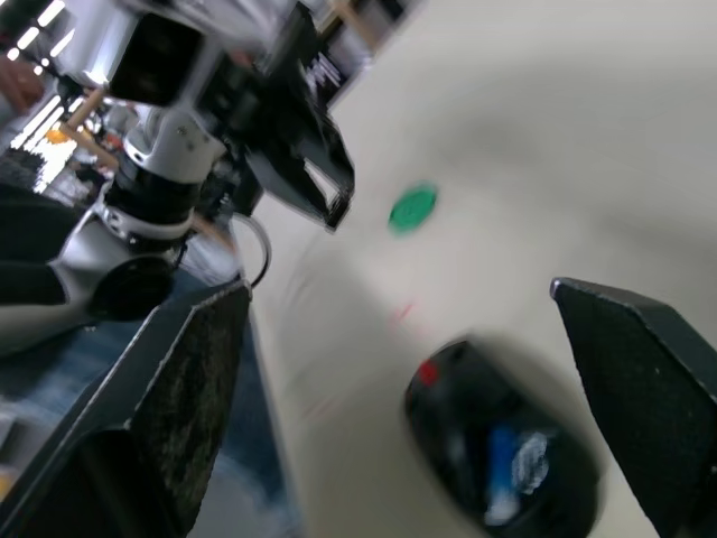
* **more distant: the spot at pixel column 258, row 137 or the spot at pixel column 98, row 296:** The spot at pixel column 98, row 296
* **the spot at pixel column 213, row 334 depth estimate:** 0.078 m
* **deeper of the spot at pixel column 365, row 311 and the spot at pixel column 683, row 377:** The spot at pixel column 365, row 311
